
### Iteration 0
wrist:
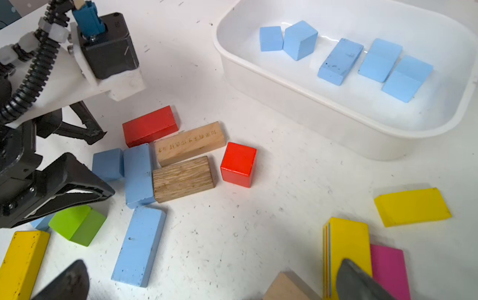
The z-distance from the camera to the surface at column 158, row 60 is 35.1 cm.
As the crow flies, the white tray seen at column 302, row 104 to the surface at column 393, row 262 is 14.0 cm.
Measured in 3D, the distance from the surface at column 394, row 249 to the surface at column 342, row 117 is 10.5 cm.
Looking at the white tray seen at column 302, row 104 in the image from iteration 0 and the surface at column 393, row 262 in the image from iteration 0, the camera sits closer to the surface at column 393, row 262 in the image from iteration 0.

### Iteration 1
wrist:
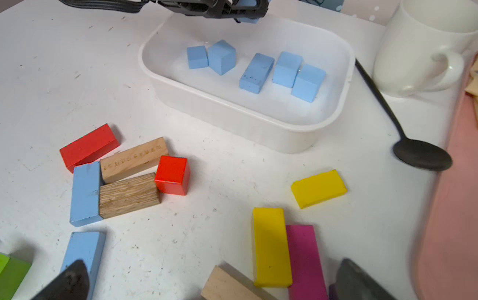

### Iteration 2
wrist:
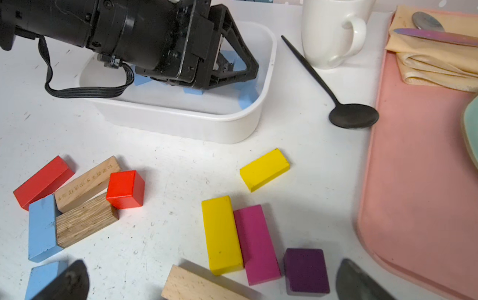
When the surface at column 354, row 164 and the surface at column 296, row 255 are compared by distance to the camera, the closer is the surface at column 296, row 255.

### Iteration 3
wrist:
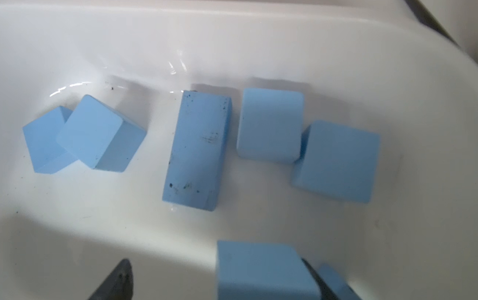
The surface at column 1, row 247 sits 14.4 cm from the camera.

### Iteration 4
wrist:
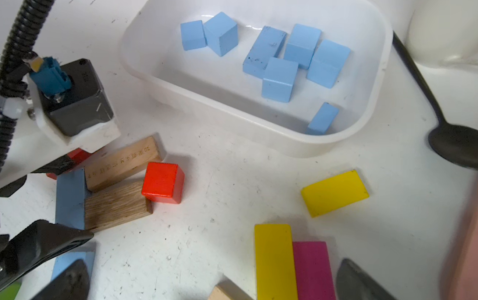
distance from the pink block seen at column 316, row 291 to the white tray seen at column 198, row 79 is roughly 22.5 cm
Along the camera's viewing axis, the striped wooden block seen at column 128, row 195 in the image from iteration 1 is 25.0 cm out.
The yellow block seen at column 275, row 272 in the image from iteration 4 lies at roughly 19.4 cm from the camera.
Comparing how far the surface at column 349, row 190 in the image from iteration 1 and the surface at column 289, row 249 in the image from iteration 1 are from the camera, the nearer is the surface at column 289, row 249 in the image from iteration 1.
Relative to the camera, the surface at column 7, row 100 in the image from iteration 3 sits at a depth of 13.1 cm.
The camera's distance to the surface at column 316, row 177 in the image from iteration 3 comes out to 11.6 cm.
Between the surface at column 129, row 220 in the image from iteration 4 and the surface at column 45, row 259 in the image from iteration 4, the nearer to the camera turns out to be the surface at column 45, row 259 in the image from iteration 4.
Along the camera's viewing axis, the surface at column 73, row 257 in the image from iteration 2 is 24.7 cm out.
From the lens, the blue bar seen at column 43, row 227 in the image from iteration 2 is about 24.8 cm away.
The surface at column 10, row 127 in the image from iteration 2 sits 34.1 cm from the camera.
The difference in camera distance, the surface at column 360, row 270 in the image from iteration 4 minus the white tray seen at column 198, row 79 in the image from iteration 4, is -20.0 cm.
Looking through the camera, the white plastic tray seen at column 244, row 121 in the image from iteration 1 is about 26.6 cm away.
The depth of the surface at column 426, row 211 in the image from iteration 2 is 25.9 cm.
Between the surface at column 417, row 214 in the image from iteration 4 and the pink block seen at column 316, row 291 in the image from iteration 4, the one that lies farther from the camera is the surface at column 417, row 214 in the image from iteration 4.
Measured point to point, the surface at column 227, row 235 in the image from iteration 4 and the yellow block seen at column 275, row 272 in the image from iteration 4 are 5.3 cm apart.
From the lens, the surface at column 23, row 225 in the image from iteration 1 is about 24.1 cm away.
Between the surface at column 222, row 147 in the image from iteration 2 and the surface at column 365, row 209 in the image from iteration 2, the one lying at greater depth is the surface at column 222, row 147 in the image from iteration 2.
